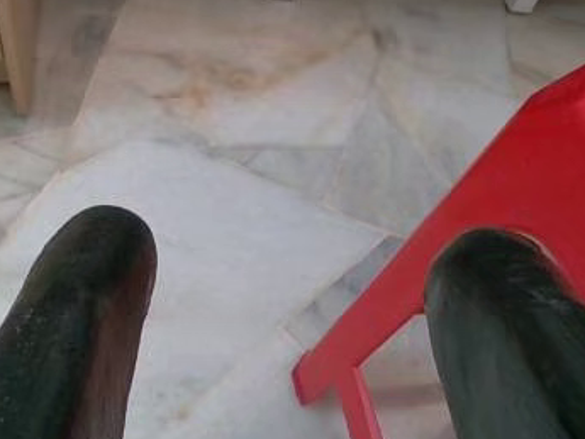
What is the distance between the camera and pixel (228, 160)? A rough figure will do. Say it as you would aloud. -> Eighty-six centimetres
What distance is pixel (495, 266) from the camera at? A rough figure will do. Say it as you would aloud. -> Nine centimetres
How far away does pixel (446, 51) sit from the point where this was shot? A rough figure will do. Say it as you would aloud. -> One hundred seven centimetres
